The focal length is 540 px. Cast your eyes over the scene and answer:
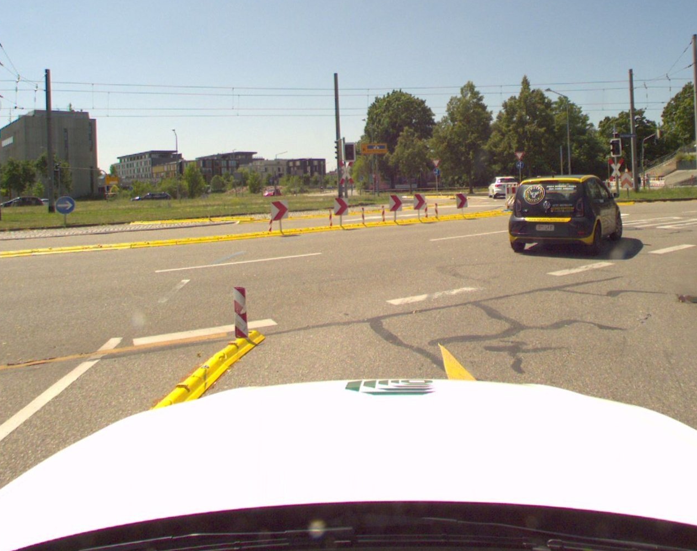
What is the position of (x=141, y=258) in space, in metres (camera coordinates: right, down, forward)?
(-4.21, -0.40, 11.34)

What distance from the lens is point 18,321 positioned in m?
6.64

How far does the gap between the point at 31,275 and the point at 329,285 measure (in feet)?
18.2

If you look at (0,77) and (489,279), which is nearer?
(489,279)

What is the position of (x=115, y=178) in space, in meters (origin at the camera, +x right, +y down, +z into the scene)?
(-34.34, -14.55, 80.30)

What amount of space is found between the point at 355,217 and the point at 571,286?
518 inches

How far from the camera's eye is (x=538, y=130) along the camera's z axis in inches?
2034

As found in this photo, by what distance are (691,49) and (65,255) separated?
103 ft

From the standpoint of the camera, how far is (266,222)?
62.5 ft

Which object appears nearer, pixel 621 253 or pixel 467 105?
pixel 621 253

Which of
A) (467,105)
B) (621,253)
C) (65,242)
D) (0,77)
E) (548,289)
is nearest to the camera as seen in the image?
(548,289)

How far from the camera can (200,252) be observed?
473 inches

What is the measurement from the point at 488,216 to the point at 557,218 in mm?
9920

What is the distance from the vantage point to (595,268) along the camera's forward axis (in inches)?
335

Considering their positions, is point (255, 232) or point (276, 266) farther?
point (255, 232)

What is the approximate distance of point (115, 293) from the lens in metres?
8.02

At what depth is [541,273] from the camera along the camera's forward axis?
8.33m

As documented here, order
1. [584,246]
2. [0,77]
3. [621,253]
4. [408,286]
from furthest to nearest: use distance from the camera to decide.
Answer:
[0,77] → [621,253] → [584,246] → [408,286]

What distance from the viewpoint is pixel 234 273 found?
30.1ft

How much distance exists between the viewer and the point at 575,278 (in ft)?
25.6

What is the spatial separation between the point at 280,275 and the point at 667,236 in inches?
357

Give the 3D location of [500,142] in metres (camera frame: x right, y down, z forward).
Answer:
(16.35, -13.99, 54.94)

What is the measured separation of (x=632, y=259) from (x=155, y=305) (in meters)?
7.64
